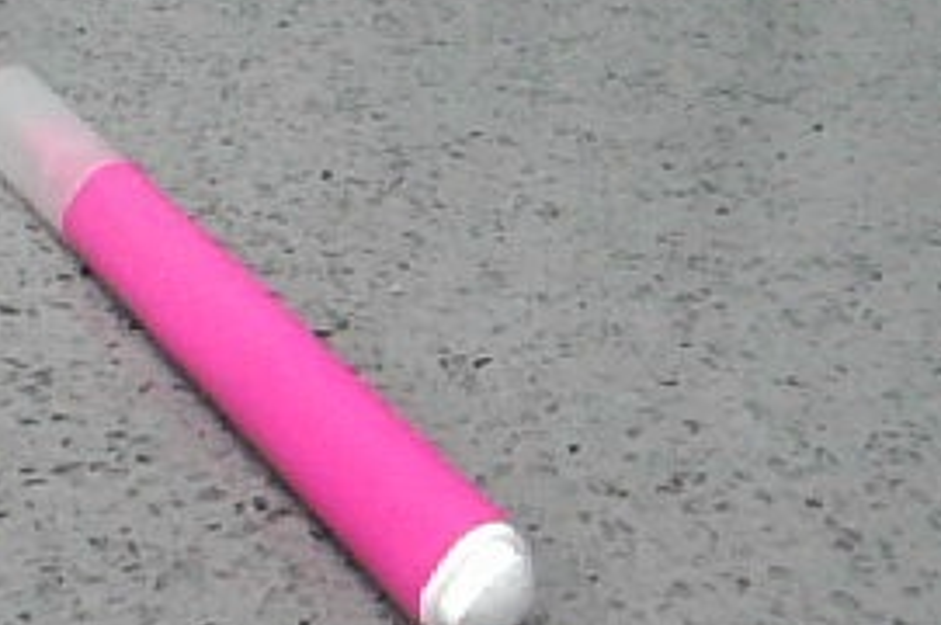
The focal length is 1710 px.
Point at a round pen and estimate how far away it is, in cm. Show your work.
Position in the image: (248, 355)
Opposite edges: (206, 399), (292, 313)
Apparent size = √((292 - 206)² + (399 - 313)²) = 122 px
True size ≈ 1.6 cm
Distance = focal length × true size / apparent size = 1710 × 1.6 / 122 = 22.4 cm
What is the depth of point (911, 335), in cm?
26.2
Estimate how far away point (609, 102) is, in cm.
32.1
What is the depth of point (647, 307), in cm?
26.3
